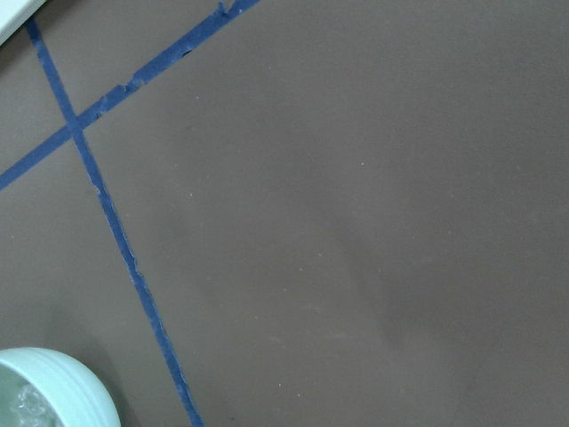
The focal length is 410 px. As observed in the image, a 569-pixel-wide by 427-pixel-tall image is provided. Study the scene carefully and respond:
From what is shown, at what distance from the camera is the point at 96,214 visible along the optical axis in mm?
276

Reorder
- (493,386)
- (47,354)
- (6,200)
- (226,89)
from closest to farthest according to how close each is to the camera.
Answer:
(493,386) → (226,89) → (47,354) → (6,200)

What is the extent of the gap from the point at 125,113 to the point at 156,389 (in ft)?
0.594

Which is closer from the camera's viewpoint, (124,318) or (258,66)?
(258,66)

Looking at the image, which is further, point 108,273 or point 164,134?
point 108,273

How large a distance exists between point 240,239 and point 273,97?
8.1cm

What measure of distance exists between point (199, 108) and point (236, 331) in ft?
0.434

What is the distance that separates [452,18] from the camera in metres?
0.183

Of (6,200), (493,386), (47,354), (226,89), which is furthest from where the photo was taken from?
(6,200)

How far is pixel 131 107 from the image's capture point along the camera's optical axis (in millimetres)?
254

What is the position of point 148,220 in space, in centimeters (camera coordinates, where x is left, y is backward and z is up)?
(8.6, -26.0, -0.5)

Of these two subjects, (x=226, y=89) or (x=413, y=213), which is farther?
(x=226, y=89)

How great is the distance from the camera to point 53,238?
0.294 metres

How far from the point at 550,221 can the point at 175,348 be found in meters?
0.221

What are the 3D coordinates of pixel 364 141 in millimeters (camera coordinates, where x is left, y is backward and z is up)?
(-39, -204, 35)

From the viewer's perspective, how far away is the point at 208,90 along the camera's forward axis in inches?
9.16

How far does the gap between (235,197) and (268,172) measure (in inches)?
1.00

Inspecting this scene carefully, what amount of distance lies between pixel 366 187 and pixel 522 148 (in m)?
0.070

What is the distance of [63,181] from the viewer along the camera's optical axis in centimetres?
28.3

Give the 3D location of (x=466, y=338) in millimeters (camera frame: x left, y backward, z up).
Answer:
(-87, -198, -61)

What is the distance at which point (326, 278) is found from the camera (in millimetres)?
220

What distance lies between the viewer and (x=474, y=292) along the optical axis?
194 millimetres

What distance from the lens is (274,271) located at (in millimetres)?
231
